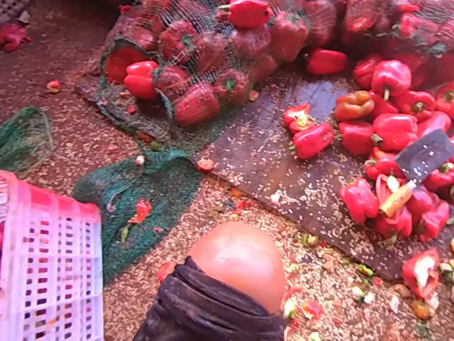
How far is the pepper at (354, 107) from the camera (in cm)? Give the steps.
Opposite edges: (333, 113), (373, 100)
Real span ≈ 11.2 cm
Span in pixels = √((373 − 333)² + (113 − 100)²) = 42 px
Focal length ≈ 300 px
Depth = focal length × real span ÷ span in pixels = 300 × 11.2 ÷ 42 = 80.0 cm
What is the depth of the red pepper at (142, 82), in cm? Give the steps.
Opposite edges: (143, 60), (143, 99)
Real span ≈ 10.4 cm
Span in pixels = 99 − 60 = 39 px
Depth = focal length × real span ÷ span in pixels = 300 × 10.4 ÷ 39 = 80.0 cm
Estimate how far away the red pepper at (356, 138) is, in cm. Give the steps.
Opposite edges: (340, 132), (373, 132)
Real span ≈ 9.0 cm
Span in pixels = 373 − 340 = 33 px
Depth = focal length × real span ÷ span in pixels = 300 × 9.0 ÷ 33 = 81.8 cm
